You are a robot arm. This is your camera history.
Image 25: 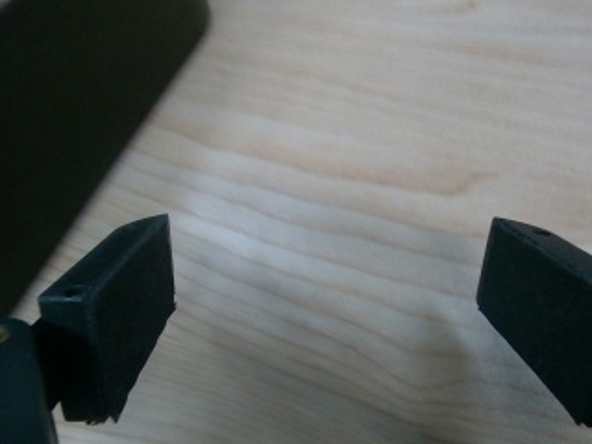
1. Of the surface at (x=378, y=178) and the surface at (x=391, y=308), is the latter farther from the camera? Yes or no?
no
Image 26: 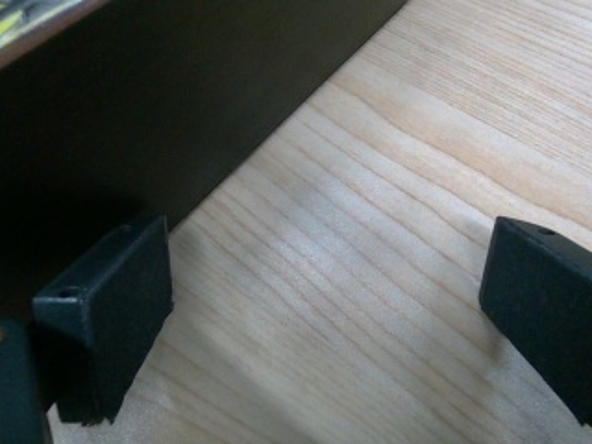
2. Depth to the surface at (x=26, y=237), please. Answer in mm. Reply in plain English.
Around 69 millimeters.
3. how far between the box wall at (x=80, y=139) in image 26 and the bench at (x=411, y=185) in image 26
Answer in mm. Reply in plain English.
About 87 millimeters, straight-line.
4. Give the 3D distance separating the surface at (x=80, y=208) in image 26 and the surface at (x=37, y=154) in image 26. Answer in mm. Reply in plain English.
They're about 13 millimeters apart.
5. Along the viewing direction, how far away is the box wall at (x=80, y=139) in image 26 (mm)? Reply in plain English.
It's roughly 66 millimeters from the lens.
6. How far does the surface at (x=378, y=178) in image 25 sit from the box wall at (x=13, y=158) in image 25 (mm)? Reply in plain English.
About 107 millimeters, straight-line.
